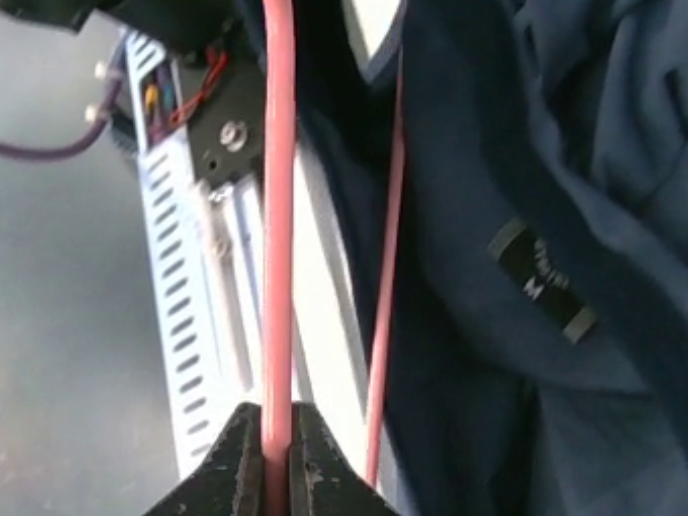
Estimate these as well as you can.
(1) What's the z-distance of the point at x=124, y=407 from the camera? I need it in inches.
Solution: Estimated at 16.0 in.
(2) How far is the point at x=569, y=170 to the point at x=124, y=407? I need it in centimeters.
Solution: Close to 26.7 cm.
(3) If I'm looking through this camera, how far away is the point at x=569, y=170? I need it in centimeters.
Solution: The point at x=569, y=170 sits about 24.2 cm away.
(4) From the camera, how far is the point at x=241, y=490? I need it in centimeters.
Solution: Its depth is about 9.9 cm.
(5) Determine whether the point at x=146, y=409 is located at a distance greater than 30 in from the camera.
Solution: No.
